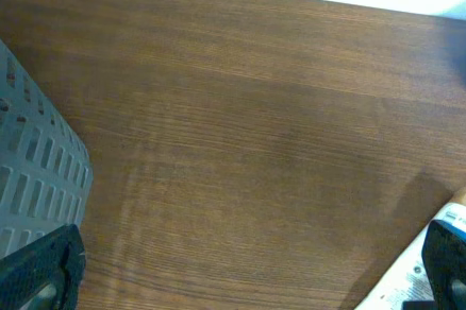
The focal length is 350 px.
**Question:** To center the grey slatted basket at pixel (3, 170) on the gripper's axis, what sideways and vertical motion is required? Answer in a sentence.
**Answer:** The alignment correction needed for the grey slatted basket at pixel (3, 170) in the tool frame is 163 mm to the left and 55 mm down.

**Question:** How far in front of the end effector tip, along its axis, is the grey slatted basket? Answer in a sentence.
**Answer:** The forward offset of the grey slatted basket from the gripper's fingertips along the approach axis is 113 mm.

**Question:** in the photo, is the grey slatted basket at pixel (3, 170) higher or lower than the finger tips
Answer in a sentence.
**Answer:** In the photo, the grey slatted basket at pixel (3, 170) appears higher than the finger tips.

